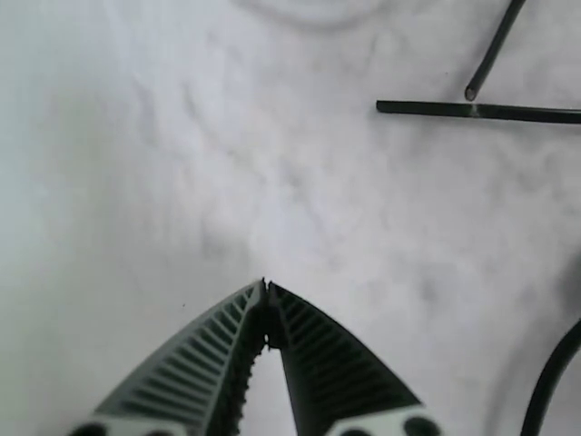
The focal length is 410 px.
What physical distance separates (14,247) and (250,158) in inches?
4.54

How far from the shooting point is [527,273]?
0.463 feet

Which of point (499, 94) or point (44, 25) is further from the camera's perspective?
point (44, 25)

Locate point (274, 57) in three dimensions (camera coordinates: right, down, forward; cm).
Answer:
(-0.6, -6.3, 16.1)

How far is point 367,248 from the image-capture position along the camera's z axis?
152 mm

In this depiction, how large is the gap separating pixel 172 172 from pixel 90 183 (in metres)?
0.038

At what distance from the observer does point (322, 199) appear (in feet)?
0.511

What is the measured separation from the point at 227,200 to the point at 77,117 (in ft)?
0.254

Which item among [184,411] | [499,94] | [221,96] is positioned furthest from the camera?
[221,96]

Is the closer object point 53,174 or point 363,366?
point 363,366

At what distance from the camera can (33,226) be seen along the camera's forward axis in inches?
7.15

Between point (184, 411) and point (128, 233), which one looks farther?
point (128, 233)

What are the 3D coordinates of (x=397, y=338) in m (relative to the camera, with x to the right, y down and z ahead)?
(0.039, 0.044, 0.149)

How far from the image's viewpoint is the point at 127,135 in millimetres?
173

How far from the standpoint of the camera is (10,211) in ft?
0.604

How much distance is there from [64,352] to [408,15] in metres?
0.194

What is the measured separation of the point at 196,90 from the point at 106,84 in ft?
0.136

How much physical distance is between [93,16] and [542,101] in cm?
18.2

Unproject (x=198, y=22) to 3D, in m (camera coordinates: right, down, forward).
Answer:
(-0.038, -0.080, 0.168)

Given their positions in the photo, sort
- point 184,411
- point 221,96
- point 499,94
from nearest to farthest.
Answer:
point 184,411 < point 499,94 < point 221,96

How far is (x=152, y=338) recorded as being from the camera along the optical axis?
16.9cm

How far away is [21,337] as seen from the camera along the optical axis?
18.1cm

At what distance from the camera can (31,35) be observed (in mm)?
184
